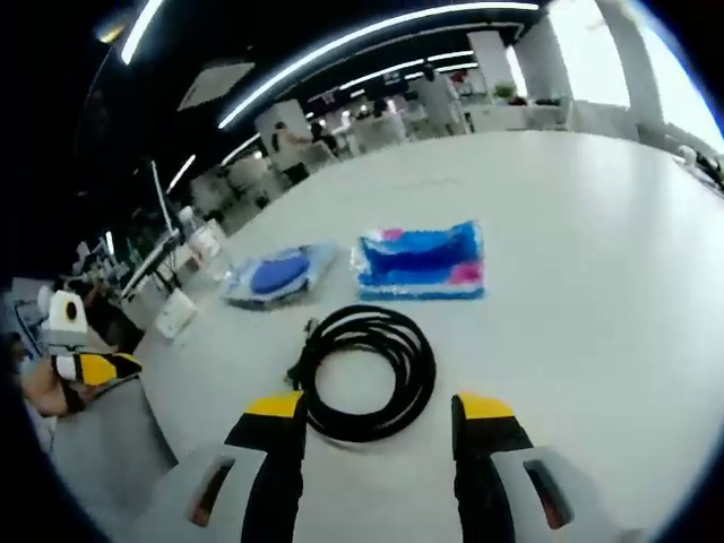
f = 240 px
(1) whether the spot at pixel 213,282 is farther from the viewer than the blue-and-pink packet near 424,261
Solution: yep
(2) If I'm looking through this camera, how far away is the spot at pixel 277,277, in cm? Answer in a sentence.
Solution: The camera is separated from the spot at pixel 277,277 by 32 cm.
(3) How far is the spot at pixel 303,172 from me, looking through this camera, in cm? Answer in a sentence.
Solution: The camera sees the spot at pixel 303,172 at a depth of 295 cm.
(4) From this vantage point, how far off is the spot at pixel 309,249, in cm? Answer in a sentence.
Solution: The depth of the spot at pixel 309,249 is 36 cm.
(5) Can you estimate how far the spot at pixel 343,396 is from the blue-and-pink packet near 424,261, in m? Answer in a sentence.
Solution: As the crow flies, the blue-and-pink packet near 424,261 to the spot at pixel 343,396 is 0.15 m.
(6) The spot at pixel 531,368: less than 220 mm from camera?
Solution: yep
